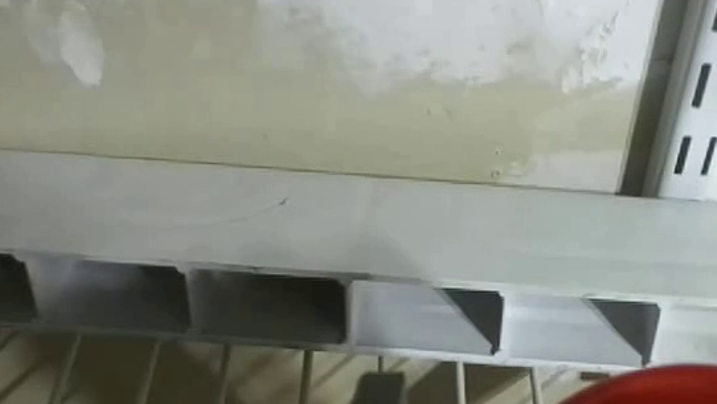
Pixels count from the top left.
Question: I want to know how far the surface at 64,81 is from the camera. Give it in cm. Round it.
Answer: About 38 cm from the camera.

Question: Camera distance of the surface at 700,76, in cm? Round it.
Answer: It's about 35 cm away.

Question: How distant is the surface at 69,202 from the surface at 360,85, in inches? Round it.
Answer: Close to 4 in.

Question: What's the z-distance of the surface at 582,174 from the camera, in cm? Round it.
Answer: Roughly 39 cm.

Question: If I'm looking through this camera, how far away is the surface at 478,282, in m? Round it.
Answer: The depth is 0.29 m.

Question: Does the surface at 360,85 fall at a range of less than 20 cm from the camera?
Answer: Nope

